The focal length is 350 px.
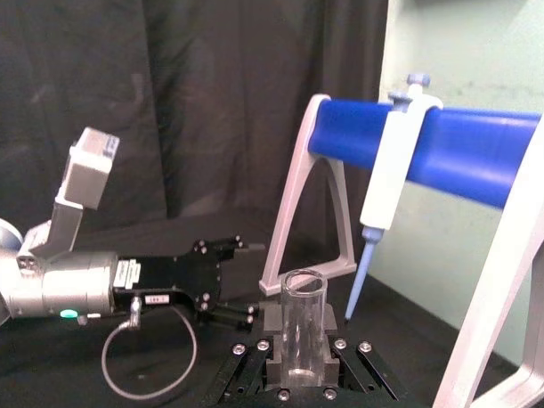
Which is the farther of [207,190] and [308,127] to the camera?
[207,190]

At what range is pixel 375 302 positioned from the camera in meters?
0.495

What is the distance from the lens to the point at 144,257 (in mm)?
345

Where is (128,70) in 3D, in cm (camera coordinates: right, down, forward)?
(-26.2, -24.4, 63.7)

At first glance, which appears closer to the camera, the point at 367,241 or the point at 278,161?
the point at 367,241

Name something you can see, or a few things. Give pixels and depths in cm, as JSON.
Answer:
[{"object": "test tube", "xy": [304, 320], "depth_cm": 13.5}]

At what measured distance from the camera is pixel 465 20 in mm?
657

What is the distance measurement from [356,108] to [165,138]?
452 mm

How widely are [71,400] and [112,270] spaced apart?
14.0cm

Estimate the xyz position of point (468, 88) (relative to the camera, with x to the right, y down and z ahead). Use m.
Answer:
(0.381, -0.223, 0.672)

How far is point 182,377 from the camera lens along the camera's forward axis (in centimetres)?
32.9

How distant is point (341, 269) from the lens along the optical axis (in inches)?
22.27

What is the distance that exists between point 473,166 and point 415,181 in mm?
53

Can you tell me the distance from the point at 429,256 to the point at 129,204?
68.4 cm

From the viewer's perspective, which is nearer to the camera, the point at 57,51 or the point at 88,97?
the point at 57,51

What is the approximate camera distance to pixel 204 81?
717 mm

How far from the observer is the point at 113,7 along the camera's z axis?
0.590 meters

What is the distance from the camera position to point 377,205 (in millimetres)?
318
